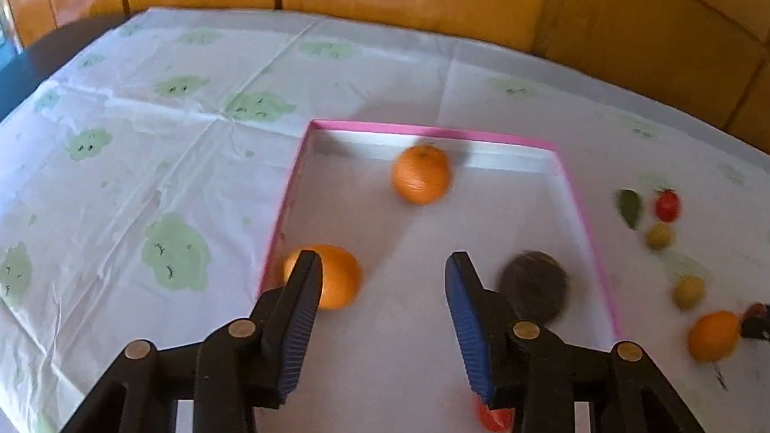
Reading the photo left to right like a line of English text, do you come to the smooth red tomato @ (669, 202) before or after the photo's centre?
after
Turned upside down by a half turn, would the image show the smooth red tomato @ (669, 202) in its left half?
yes
